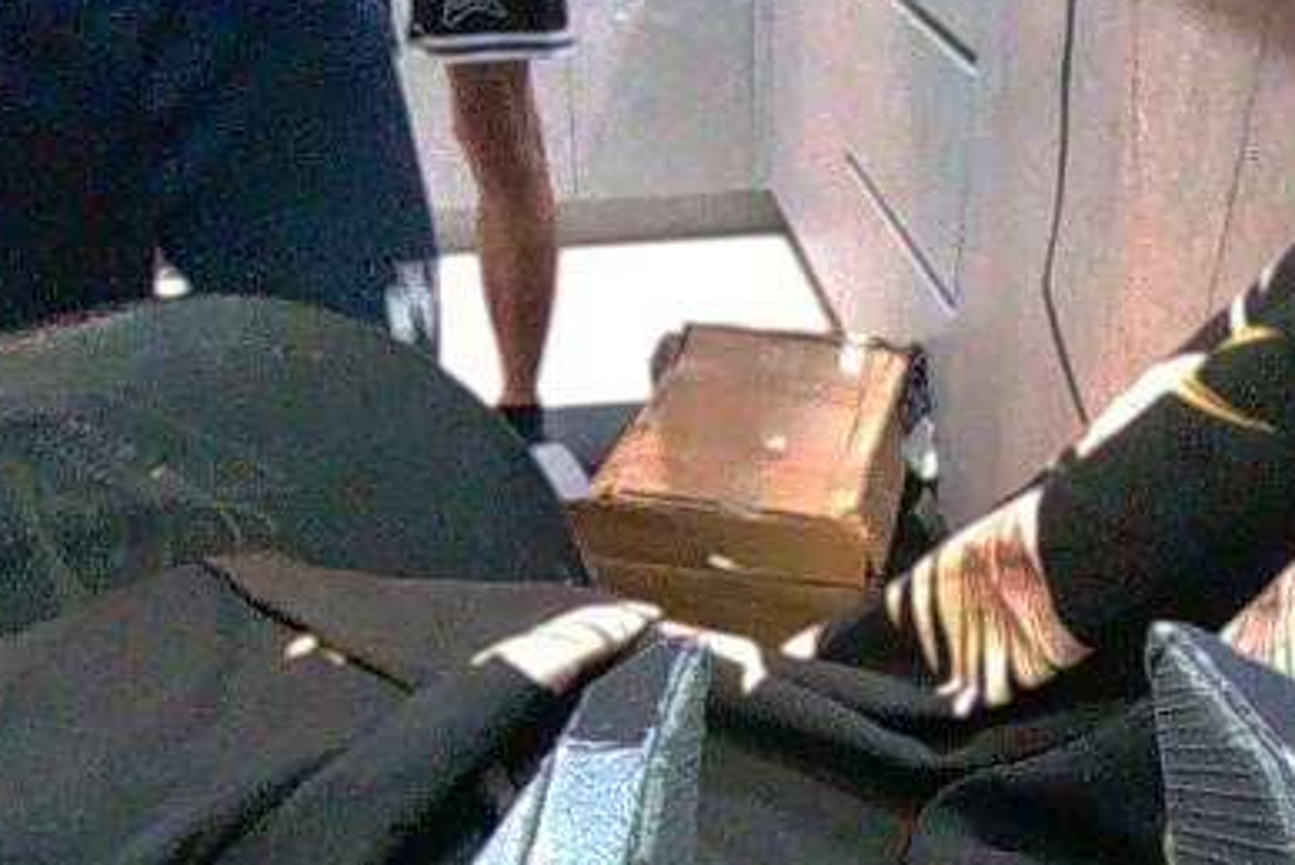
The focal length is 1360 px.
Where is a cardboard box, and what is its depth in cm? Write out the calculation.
Position in the image: (739, 512)
Endpoints: (624, 440), (895, 511)
Size in the image = √((895 − 624)² + (511 − 440)²) = 280 px
Actual size ≈ 24.5 cm
Distance = focal length × actual size / size in the image = 1360 × 24.5 / 280 = 119.0 cm
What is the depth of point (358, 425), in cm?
44.6
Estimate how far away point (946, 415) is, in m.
1.235
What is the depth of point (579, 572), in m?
0.489
